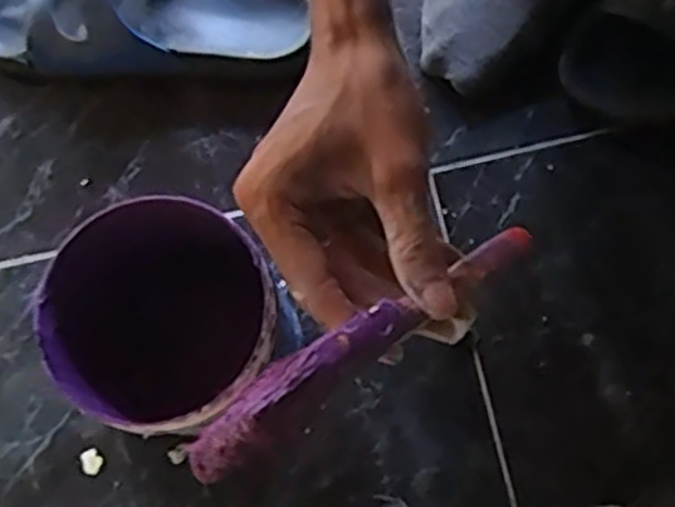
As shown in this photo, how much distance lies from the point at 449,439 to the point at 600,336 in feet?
0.37

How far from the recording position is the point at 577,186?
52.6 centimetres

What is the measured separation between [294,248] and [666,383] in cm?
28.3

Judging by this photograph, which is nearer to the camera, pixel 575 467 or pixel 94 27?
pixel 575 467

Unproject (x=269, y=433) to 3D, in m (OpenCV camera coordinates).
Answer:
(-0.040, 0.108, 0.503)

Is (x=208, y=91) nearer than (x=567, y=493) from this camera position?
No

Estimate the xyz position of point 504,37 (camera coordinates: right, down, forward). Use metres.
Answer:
(0.109, -0.141, 0.529)

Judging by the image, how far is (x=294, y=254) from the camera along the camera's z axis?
0.33 meters

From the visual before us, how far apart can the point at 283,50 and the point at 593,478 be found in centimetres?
32.8

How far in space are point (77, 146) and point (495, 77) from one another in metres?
0.28

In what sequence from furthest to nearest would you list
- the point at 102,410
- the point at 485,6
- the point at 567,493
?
the point at 485,6 → the point at 567,493 → the point at 102,410

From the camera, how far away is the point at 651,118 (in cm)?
52.5

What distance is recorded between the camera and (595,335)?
50.2 cm

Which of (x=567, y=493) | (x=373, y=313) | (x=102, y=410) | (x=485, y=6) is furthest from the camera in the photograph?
(x=485, y=6)

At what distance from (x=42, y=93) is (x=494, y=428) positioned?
36.8 cm

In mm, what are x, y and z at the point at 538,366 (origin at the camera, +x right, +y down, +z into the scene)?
(124, 70, 501)

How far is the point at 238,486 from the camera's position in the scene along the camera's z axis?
494 millimetres

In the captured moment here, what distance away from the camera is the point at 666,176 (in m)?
0.52

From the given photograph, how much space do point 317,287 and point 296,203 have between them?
3.5 cm

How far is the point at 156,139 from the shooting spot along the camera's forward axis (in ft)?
1.82

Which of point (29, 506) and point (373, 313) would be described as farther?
point (29, 506)

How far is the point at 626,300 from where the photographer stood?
0.51 metres

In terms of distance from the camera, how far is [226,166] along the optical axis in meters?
0.55
